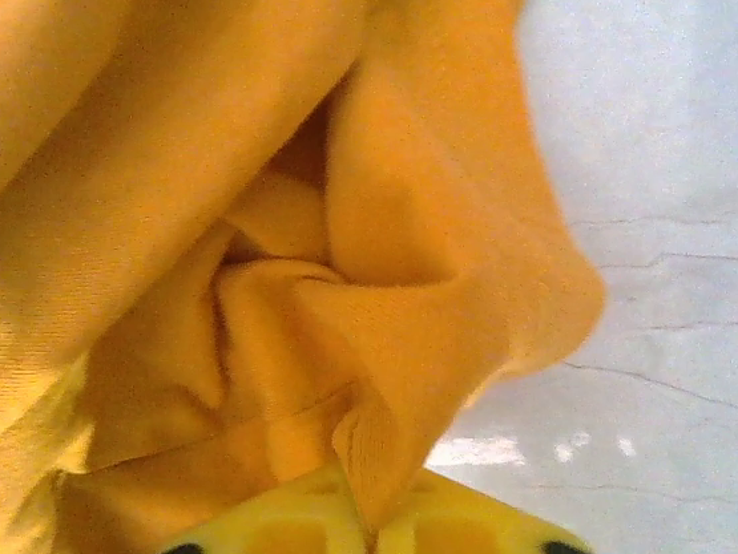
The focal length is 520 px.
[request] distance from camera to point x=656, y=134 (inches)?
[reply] ~4.6 inches.
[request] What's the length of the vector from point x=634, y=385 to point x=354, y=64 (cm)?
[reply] ~9.9 centimeters.
